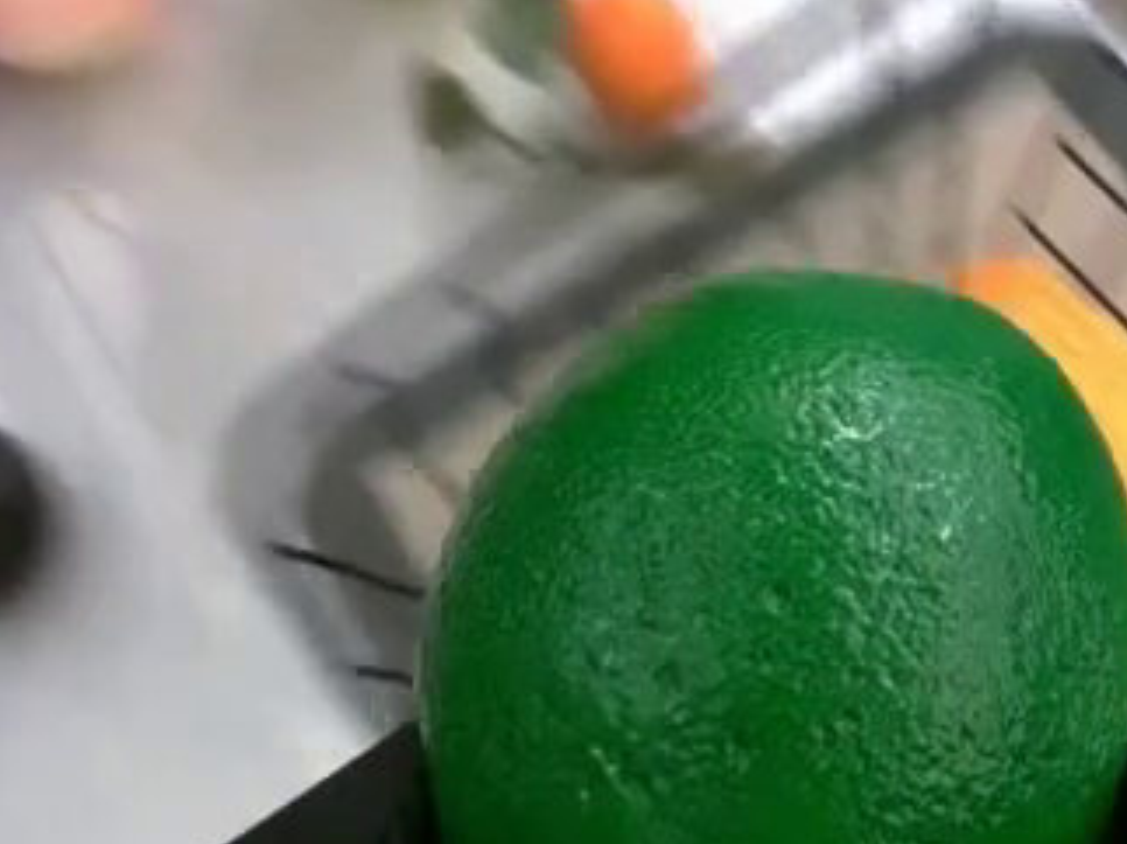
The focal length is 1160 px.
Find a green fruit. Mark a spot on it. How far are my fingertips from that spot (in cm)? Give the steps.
Where the fingertips would meet: at (801, 788), depth ≈ 10.9 cm
Green fruit: at (782, 663), depth ≈ 8.1 cm
Ahead = object depth - fingertip depth = 8.1 - 10.9 = -2.8 cm
Right of the fingertips ≈ -0.4 cm
Down from the fingertips ≈ -1.3 cm
Straight-line distance = √(ahead² + right² + down²) = √((-2.8)² + (-0.4)² + (-1.3)²) = 3.1 cm
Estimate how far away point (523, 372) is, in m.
0.339
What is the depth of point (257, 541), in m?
0.332
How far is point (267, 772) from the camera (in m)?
0.314
